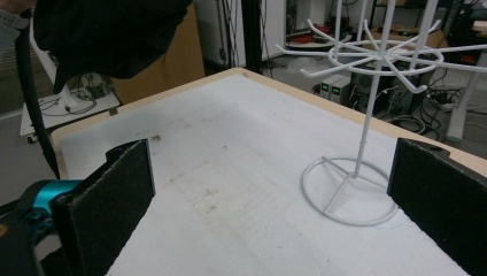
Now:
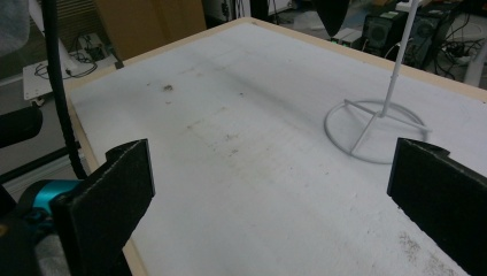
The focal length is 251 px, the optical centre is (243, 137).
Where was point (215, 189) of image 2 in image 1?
[189, 248]
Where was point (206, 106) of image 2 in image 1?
[190, 158]
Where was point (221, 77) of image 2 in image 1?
[207, 129]
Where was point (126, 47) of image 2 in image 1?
[125, 90]
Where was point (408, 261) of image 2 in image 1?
out of view
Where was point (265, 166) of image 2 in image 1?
[241, 224]
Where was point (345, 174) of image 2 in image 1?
[318, 235]
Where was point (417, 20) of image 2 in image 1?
[400, 70]
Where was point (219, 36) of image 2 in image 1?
[211, 86]
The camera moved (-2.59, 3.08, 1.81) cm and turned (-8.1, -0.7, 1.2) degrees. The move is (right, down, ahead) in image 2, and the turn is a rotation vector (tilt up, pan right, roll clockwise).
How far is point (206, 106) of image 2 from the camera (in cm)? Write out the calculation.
Same point in image 1: (190, 158)
Lens distortion: small
Corrected for the turn = (190, 158) rotated by (8.1, 0.7, -1.2) degrees = (193, 124)
Parallax in y = 124 - 106 = 18 px
Pixels from centre = 124 - 137 = -13 px
Depth = (focal length * move down - pixels from centre * move ahead) / parallax = (251 * 3.08 - (-13) * 1.81) / 18 = (773.08 - (-23.53)) / 18 = 796.61 / 18 = 44.3 cm
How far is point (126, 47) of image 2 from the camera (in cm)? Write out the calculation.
Same point in image 1: (125, 90)
Lens distortion: small
Corrected for the turn = (125, 90) rotated by (8.1, 0.7, -1.2) degrees = (123, 55)
Parallax in y = 55 - 47 = 8 px, too small to triangulate
Estimated depth: about 190.5 cm
